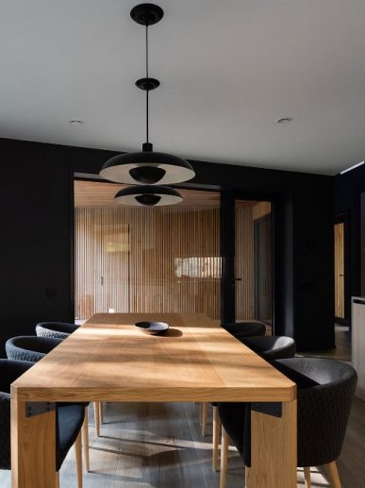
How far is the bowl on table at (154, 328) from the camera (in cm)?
298.5
